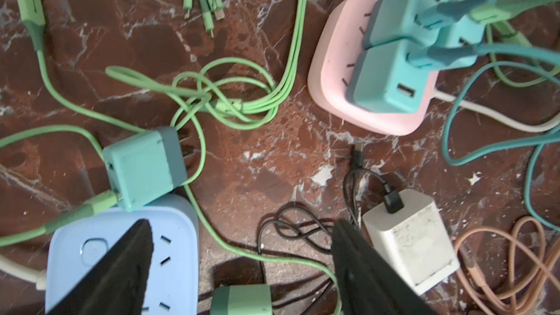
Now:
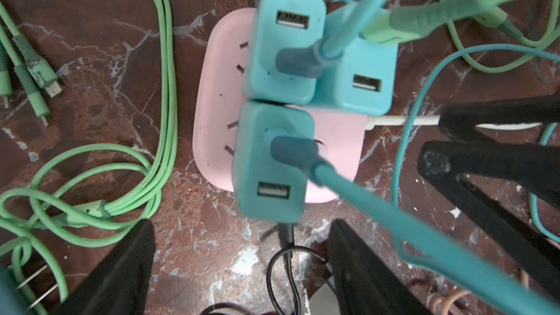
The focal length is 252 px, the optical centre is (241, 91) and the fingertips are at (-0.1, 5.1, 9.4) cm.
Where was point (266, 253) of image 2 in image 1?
[338, 173]
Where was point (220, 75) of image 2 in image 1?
[348, 30]
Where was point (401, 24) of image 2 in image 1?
[504, 5]
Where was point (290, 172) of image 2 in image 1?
[424, 77]
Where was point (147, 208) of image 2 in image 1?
[268, 114]
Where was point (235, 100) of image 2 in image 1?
[355, 49]
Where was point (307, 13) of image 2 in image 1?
out of view
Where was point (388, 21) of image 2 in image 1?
[495, 4]
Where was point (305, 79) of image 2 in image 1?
[436, 28]
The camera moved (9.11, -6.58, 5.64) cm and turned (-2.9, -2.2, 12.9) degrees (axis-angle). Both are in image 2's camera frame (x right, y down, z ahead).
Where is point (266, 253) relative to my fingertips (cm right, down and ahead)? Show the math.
In image 1: (338, 173)
Lens distortion: small
Corrected for the turn = (338, 173) rotated by (2.9, 2.2, -12.9) degrees = (362, 136)
Disparity in y = 136 − 253 = -117 px
Pixels from centre = 136 − 91 = 45 px
Depth = (focal length × move down − pixels from centre × move ahead) / disparity = (252 × (-6.58) − 45 × 5.64) / (-117) = (-1658.16 − 253.8) / (-117) = -1911.96 / (-117) = 16.3 cm
Right of the camera ≈ 1.6 cm
Down from the camera ≈ 9.9 cm
From the fingertips = (right, down, depth) − fingertips = (1.6, 9.9, 16.3) − (-0.1, 5.1, 9.4) = (1.7, 4.8, 6.9) cm
Between the fingers? no
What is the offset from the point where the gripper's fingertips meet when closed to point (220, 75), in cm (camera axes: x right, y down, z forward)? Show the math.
In image 1: (348, 30)
Lens distortion: small
Corrected for the turn = (348, 30) rotated by (2.9, 2.2, -12.9) degrees = (343, -9)
Disparity in x = 343 − 220 = 123 px
Pixels from centre = 343 − 241 = 102 px
Depth = (focal length × move right − pixels from centre × move ahead) / disparity = (252 × 9.11 − 102 × 5.64) / 123 = (2295.72 − 575.28) / 123 = 1720.44 / 123 = 14.0 cm
Right of the camera = (x − centre x) × depth / focal length = (220 − 241) × 14.0 / 252 = -1.2 cm
Down from the camera = (y − centre y) × depth / focal length = (75 − 91) × 14.0 / 252 = -0.9 cm
From the fingertips = (right, down, depth) − fingertips = (-1.2, -0.9, 14.0) − (-0.1, 5.1, 9.4) = (-1.1, -6.0, 4.6) cm
Between the fingers? no
